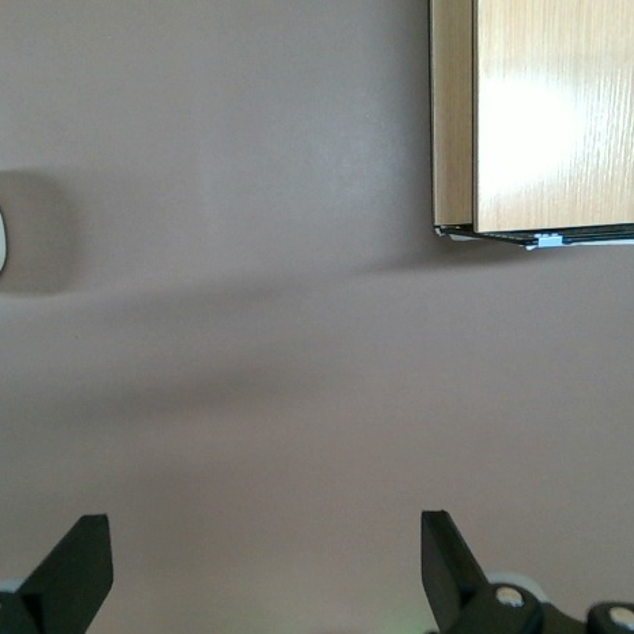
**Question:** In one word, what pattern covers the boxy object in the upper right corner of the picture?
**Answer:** Woodgrain

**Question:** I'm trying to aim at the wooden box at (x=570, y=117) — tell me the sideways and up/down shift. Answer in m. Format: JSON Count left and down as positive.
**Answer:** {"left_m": -0.222, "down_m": -0.186}

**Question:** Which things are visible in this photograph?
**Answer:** A boxy light-brown object, two black gripper fingers, and part of a white rounded object are visible against a plain greyish surface.

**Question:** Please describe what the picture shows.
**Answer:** The picture shows a mostly bare, smooth surface seen from a gripper's camera, with the gripper's dark fingers along the bottom and a boxy object with a shiny face in the upper right corner.

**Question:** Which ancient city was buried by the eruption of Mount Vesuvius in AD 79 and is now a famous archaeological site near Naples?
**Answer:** The city was Pompeii.

